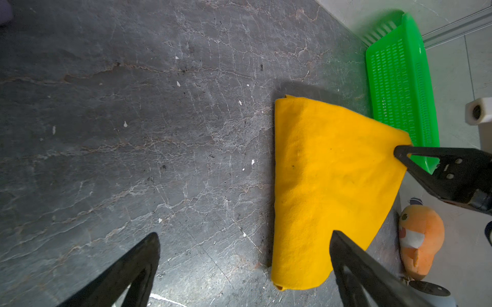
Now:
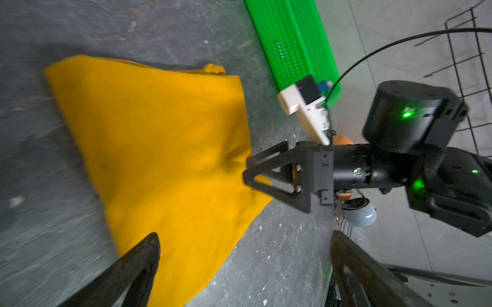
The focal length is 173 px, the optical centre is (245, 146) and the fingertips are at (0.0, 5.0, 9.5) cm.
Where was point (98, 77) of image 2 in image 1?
[308, 111]
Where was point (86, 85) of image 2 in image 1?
[301, 115]
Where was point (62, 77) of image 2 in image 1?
[289, 107]
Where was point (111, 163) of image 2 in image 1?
[298, 166]
